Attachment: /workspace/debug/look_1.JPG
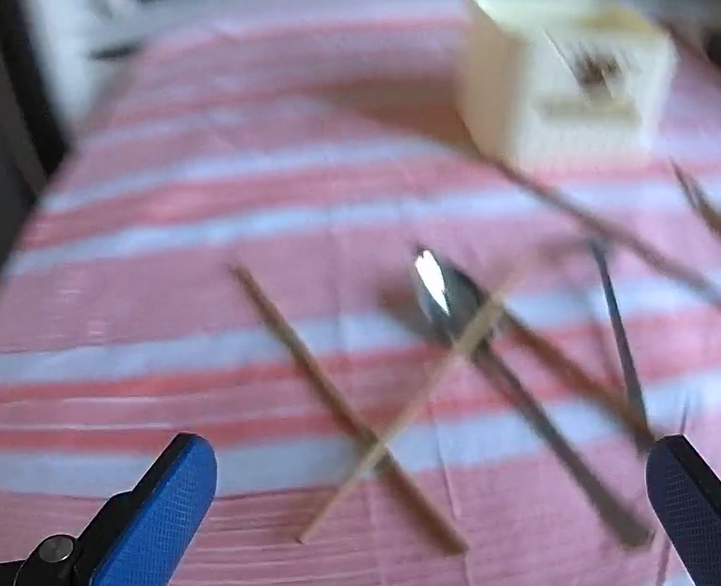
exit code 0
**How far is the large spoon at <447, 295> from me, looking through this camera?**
roughly 29.7 cm

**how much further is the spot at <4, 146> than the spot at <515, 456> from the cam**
roughly 51.8 cm

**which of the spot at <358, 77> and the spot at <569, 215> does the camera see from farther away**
the spot at <358, 77>

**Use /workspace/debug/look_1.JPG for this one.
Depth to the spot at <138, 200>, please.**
roughly 41.4 cm

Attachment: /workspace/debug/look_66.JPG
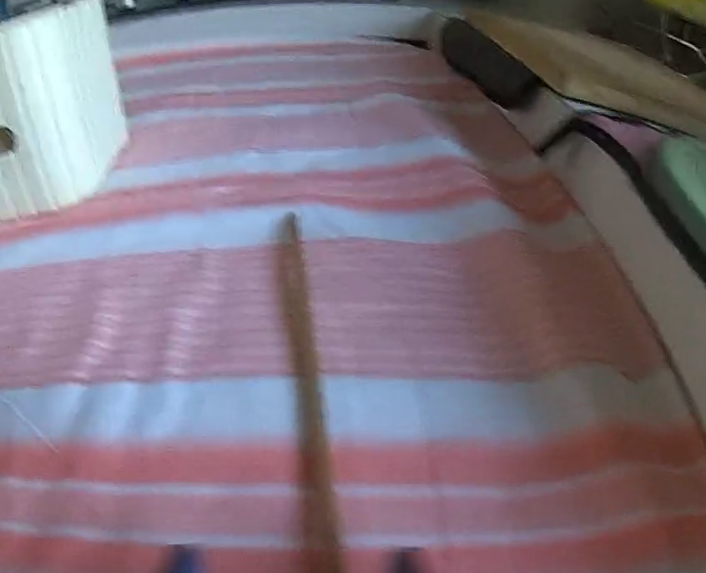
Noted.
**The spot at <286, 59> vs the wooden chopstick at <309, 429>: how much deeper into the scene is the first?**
roughly 38.1 cm

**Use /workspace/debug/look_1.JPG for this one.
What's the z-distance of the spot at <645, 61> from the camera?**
roughly 33.4 cm

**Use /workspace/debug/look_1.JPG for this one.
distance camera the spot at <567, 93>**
roughly 35.7 cm

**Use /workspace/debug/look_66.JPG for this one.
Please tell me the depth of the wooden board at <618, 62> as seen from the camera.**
roughly 37.0 cm

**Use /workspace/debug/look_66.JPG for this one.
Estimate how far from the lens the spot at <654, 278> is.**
roughly 19.4 cm

